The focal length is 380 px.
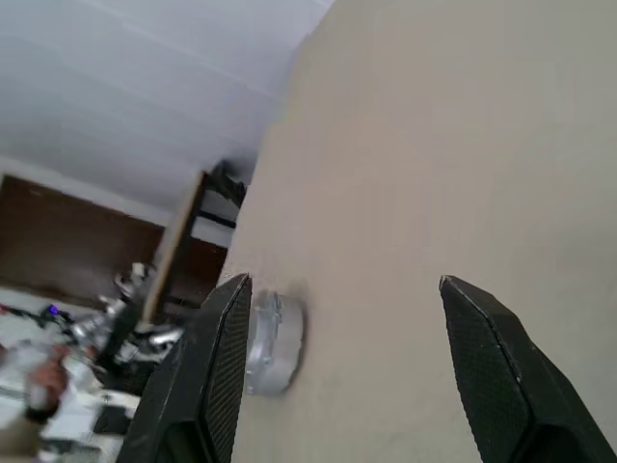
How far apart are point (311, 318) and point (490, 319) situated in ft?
0.789

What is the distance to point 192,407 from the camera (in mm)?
64

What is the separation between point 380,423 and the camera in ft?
0.646

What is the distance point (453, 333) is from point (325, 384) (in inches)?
7.07

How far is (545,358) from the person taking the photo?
7.2 centimetres

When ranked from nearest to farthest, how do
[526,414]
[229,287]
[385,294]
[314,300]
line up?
1. [526,414]
2. [229,287]
3. [385,294]
4. [314,300]

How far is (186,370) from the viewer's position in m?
0.071

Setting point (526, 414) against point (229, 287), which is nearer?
point (526, 414)

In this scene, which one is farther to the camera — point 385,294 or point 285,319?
point 285,319

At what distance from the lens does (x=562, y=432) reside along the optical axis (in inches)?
2.39

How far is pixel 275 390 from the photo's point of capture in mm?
313

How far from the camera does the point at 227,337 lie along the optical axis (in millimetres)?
81

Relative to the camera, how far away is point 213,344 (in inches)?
3.00

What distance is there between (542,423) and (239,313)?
0.209ft

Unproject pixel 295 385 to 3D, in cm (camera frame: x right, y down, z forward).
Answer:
(-0.7, 11.9, 29.4)

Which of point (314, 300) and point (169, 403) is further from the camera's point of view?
point (314, 300)

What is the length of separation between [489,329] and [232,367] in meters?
0.055

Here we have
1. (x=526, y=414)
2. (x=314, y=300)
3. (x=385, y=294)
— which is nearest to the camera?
(x=526, y=414)

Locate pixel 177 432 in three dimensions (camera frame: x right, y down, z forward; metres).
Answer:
(-0.021, 0.033, 0.063)

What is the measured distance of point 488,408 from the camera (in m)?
0.079

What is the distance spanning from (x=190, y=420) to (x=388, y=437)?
157mm

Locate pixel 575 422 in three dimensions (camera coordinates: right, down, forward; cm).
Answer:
(4.4, 3.1, 6.1)
